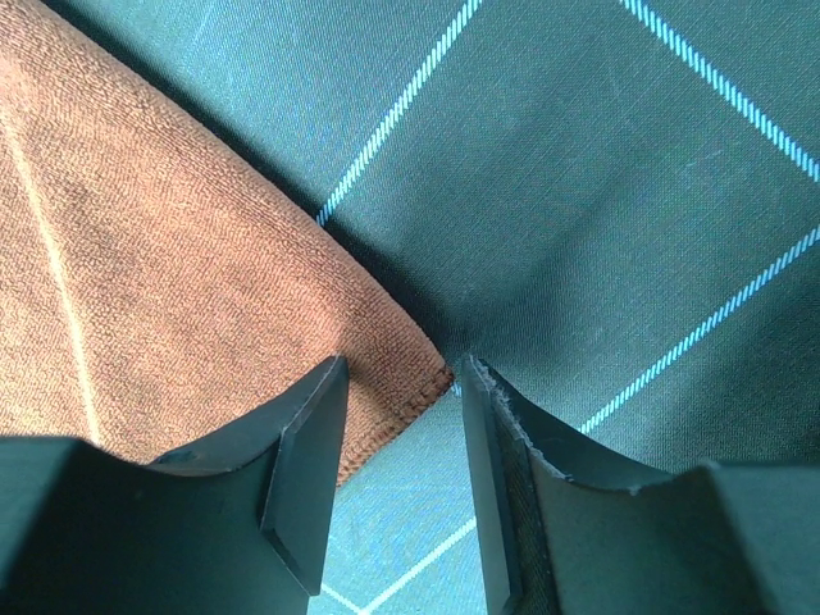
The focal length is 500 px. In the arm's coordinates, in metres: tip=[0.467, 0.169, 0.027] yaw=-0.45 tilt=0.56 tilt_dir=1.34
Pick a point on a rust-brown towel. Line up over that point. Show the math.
Rust-brown towel: pixel (172, 291)
Spot straight below the gripper: (402, 367)
Offset right in the picture ~ -0.073 m
Offset up in the picture ~ 0.019 m
Picture right, in the arm's axes = (cos(yaw), sin(yaw)) = (cos(-0.45), sin(-0.45)) = (0.900, -0.435)
Picture up, in the arm's axes = (-sin(yaw), cos(yaw)) = (0.435, 0.900)
Move = offset right * picture right + offset up * picture up = -0.073 * (0.900, -0.435) + 0.019 * (0.435, 0.900) = (-0.057, 0.049) m
New position = tip + move = (0.467, 0.169) + (-0.057, 0.049) = (0.410, 0.218) m
Length of the move = sqrt((-0.057)**2 + 0.049**2) = 0.075 m
Lined up already (within 0.02 m)? 0.075 >= 0.02, so no
